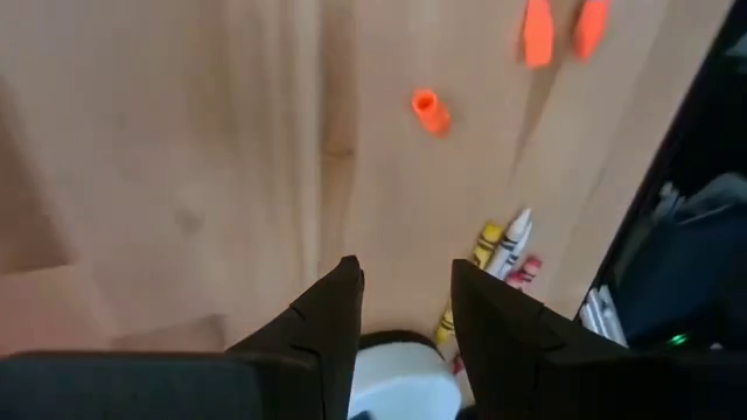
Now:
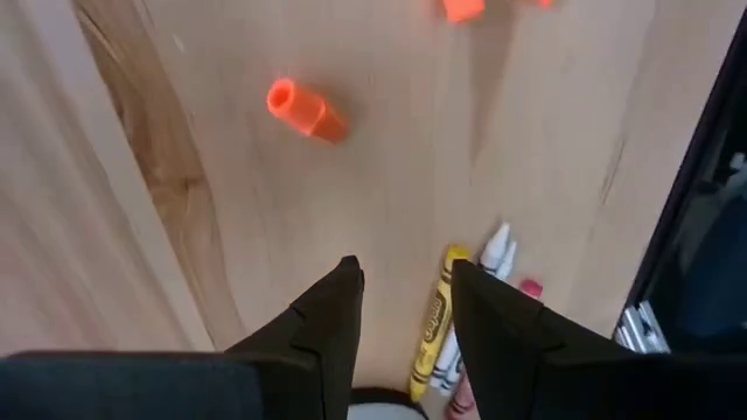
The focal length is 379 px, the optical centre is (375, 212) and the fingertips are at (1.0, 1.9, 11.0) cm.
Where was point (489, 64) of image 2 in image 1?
[539, 97]
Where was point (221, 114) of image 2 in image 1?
[380, 110]
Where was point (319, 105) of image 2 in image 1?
[445, 112]
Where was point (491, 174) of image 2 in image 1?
[526, 172]
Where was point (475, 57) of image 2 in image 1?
[532, 91]
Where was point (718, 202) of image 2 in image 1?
[650, 222]
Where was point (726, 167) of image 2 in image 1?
[657, 193]
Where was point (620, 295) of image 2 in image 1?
[588, 279]
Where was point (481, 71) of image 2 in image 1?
[534, 101]
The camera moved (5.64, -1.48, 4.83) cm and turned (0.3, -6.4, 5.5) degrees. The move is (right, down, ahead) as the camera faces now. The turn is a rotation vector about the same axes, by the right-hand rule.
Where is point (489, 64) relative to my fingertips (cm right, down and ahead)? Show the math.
Same point in image 1: (539, 97)
Lens distortion: small
Without the rotation = (539, 97) rotated by (-0.3, 6.4, -5.5) degrees = (579, 75)
Shift in x = 579 − 489 = 90 px
Pixels from centre = 579 − 375 = 204 px
Depth = (focal length × move right − pixels from centre × move ahead) / shift = (379 × 5.64 − 204 × 4.83) / 90 = (2137.56 − 985.32) / 90 = 1152.24 / 90 = 12.8 cm
Right of the camera = (x − centre x) × depth / focal length = (489 − 375) × 12.8 / 379 = 3.9 cm
Down from the camera = (y − centre y) × depth / focal length = (64 − 212) × 12.8 / 379 = -5.0 cm
Offset = (right, down, depth) − fingertips = (3.9, -5.0, 12.8) − (1.0, 1.9, 11.0) = (2.9, -6.9, 1.8) cm
Between the fingers? no
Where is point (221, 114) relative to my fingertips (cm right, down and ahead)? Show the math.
Same point in image 1: (380, 110)
Lens distortion: small
Without the rotation = (380, 110) rotated by (-0.3, 6.4, -5.5) degrees = (413, 109)
Shift in x = 413 − 221 = 192 px
Pixels from centre = 413 − 375 = 38 px
Depth = (focal length × move right − pixels from centre × move ahead) / shift = (379 × 5.64 − 38 × 4.83) / 192 = (2137.56 − 183.54) / 192 = 1954.02 / 192 = 10.2 cm
Right of the camera = (x − centre x) × depth / focal length = (221 − 375) × 10.2 / 379 = -4.1 cm
Down from the camera = (y − centre y) × depth / focal length = (114 − 212) × 10.2 / 379 = -2.6 cm
Offset = (right, down, depth) − fingertips = (-4.1, -2.6, 10.2) − (1.0, 1.9, 11.0) = (-5.1, -4.5, -0.8) cm
Between the fingers? no
